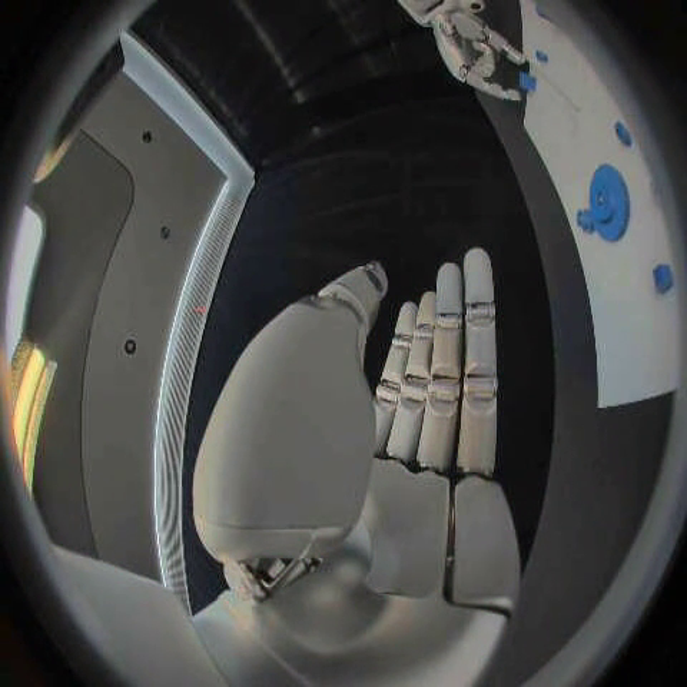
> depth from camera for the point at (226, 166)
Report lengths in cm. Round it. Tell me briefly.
That's 106 centimetres.
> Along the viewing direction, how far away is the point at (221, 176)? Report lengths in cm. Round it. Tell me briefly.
Roughly 106 centimetres.
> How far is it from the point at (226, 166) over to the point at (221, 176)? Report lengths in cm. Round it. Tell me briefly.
Straight line: 8 centimetres.
